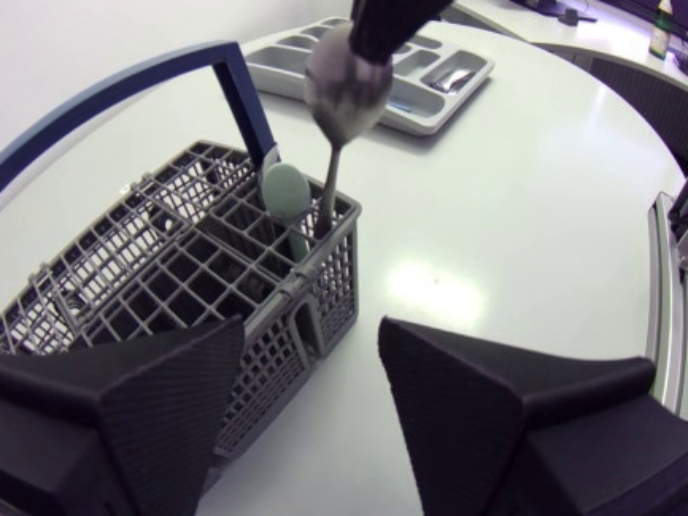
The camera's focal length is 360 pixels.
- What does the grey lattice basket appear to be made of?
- Moulded plastic
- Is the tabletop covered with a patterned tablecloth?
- No, the tabletop is bare.
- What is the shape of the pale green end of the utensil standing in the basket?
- Oval
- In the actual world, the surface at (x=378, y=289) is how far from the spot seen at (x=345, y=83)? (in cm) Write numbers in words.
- twenty-two centimetres
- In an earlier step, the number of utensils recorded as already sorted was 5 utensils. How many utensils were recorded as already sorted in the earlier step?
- 5 utensils
